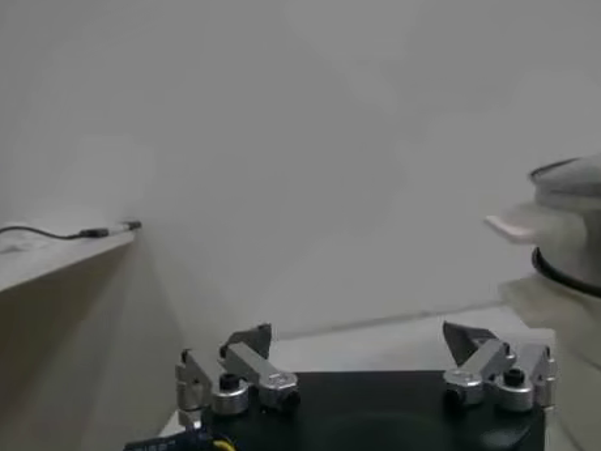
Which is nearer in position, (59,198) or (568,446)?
(568,446)

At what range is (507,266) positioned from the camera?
2.056ft

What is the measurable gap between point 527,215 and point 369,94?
365 millimetres

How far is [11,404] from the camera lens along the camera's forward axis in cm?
73.7

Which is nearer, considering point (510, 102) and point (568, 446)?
point (568, 446)

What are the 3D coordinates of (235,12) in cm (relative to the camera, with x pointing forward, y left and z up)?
(60.9, 8.9, 29.7)

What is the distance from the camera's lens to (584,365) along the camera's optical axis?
0.29 meters

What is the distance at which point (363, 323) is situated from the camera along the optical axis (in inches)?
26.09

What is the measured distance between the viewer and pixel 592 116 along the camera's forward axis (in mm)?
576

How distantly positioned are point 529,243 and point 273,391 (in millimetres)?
210

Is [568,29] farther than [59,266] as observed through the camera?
Yes

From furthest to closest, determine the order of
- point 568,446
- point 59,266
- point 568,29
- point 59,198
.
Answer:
point 59,198, point 568,29, point 59,266, point 568,446

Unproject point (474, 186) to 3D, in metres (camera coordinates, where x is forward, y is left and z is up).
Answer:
(0.613, -0.257, 0.058)

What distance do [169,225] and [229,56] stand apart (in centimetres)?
26.3

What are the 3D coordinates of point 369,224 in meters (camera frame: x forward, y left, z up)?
(0.639, -0.104, 0.002)

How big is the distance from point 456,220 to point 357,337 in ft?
0.75

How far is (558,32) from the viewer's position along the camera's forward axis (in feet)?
1.84

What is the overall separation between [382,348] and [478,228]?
0.23 meters

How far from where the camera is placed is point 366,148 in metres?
0.62

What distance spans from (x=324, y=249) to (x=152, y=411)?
0.39 metres

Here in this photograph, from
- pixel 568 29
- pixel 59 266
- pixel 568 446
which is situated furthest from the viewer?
pixel 568 29

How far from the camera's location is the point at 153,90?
2.099ft

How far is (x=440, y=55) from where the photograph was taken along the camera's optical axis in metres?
0.58
